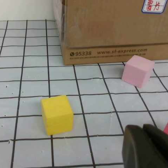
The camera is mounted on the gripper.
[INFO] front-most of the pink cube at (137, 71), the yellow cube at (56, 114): the yellow cube
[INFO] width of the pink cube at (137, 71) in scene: 5 cm
